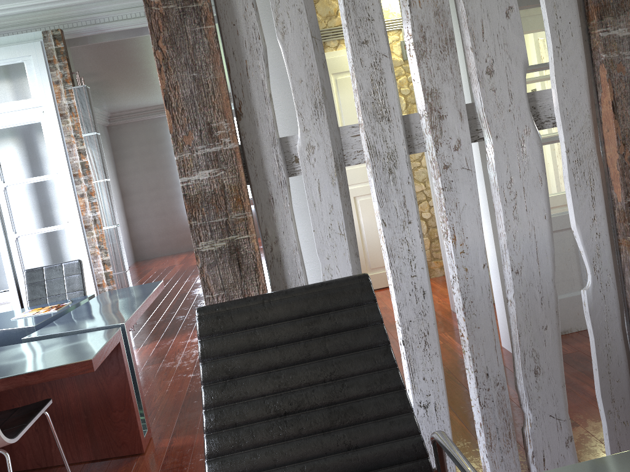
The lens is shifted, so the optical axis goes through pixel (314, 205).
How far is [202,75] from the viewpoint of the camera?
1.50m

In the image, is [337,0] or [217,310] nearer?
[217,310]

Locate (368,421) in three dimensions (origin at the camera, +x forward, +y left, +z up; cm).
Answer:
(123, -12, -49)

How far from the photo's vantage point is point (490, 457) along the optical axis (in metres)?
1.70

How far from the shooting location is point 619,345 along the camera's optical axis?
5.64 ft

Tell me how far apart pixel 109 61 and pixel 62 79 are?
2391mm

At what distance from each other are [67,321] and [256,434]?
238 cm

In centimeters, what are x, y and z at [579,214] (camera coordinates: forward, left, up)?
(168, -82, -3)

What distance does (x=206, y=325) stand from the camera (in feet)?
4.09

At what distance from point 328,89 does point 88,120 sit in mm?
3525

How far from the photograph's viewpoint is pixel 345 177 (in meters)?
1.61

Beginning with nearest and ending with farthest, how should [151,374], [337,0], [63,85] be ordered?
[151,374]
[63,85]
[337,0]

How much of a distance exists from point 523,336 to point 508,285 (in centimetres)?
17

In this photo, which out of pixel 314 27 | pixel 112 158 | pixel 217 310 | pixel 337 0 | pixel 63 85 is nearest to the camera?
pixel 217 310

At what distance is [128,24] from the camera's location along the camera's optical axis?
4809mm

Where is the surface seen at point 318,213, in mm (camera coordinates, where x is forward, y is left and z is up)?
(1599, -12, -23)

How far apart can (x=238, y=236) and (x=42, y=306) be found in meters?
2.96

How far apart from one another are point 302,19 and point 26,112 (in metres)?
3.79

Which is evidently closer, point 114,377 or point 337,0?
point 114,377

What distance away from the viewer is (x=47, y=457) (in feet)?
9.29

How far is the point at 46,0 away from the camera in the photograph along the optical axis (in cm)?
439

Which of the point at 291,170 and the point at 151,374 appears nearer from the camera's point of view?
the point at 291,170

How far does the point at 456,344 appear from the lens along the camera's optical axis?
3484 mm
